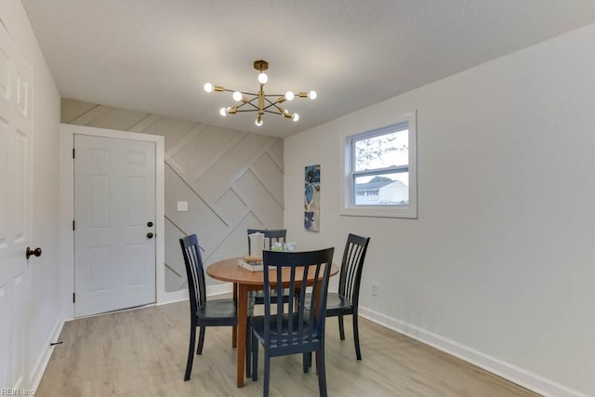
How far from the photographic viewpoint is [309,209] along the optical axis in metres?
4.36

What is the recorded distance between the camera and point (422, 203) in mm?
2879

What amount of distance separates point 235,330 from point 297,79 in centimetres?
223

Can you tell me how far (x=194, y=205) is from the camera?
13.5 ft

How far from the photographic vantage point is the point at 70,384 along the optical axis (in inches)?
83.8

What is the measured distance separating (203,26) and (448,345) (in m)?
3.00

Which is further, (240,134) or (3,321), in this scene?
(240,134)

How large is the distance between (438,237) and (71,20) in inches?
122

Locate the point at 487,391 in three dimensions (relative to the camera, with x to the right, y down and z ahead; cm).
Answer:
(125, 127, 206)

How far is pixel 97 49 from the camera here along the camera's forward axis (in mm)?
2256

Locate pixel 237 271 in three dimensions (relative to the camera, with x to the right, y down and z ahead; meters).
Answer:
(-0.43, 0.53, 2.27)

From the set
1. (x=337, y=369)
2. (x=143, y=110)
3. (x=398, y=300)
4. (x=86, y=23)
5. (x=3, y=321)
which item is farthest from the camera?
(x=143, y=110)

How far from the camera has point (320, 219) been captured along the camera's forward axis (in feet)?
13.7

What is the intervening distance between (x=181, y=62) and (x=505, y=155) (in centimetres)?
253

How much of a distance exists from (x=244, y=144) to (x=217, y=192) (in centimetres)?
83

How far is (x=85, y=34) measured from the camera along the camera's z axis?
6.75 feet

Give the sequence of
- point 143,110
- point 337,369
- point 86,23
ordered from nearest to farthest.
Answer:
point 86,23, point 337,369, point 143,110

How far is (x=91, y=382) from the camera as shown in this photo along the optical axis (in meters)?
2.16

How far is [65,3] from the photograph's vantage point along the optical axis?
1750mm

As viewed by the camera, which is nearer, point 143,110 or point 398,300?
point 398,300

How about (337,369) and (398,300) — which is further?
(398,300)

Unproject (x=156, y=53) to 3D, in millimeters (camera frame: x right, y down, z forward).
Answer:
(-1028, -1059, 2293)

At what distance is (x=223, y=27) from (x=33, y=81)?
129cm
